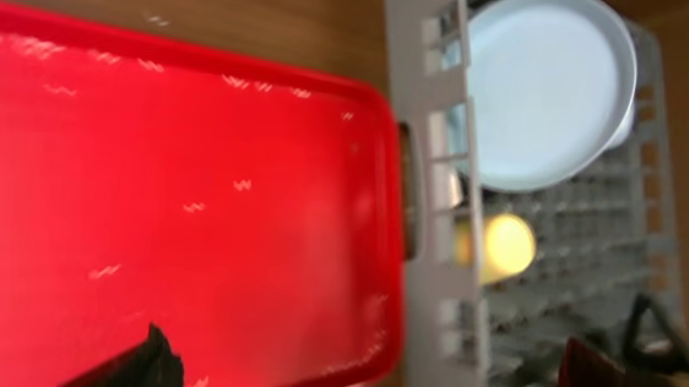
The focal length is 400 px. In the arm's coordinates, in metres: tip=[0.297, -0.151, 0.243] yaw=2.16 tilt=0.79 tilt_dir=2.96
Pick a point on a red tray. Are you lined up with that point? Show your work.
Red tray: at (189, 184)
Where the gripper would land, going straight down: (179, 280)
Error right in the image ≈ 0.005 m
Error up in the image ≈ 0.075 m
Image right, in the arm's axes = (cos(yaw), sin(yaw)) = (cos(2.16), sin(2.16)) = (-0.556, 0.831)
Image up, in the arm's axes = (-sin(yaw), cos(yaw)) = (-0.831, -0.556)
Move = error right × image right + error up × image up = 0.005 × (-0.556, 0.831) + 0.075 × (-0.831, -0.556) = (-0.065, -0.038) m
New position = tip + move = (0.297, -0.151) + (-0.065, -0.038) = (0.232, -0.189) m
Length of the move = √((-0.065)² + (-0.038)²) = 0.075 m
Lined up (within 0.02 m)? 0.075 ≥ 0.02, so no
